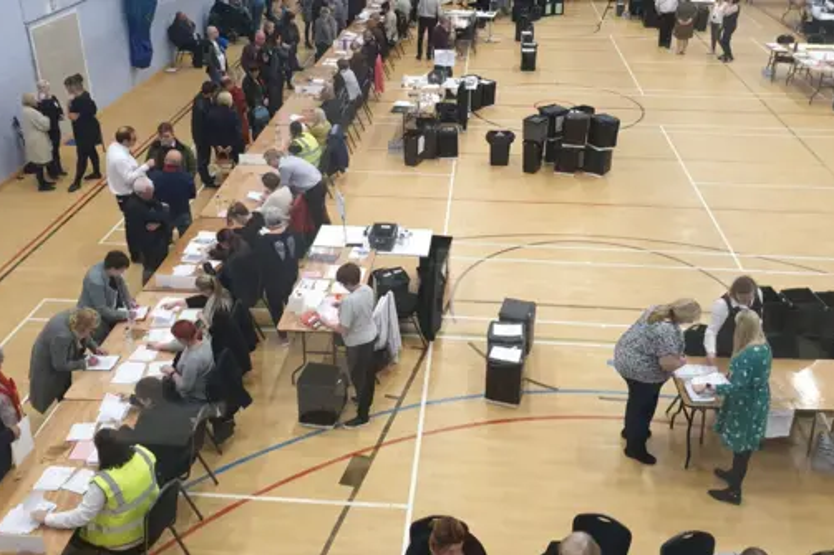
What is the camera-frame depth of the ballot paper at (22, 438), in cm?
637.1
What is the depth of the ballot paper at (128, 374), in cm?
709.4
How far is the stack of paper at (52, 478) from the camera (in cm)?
594.1
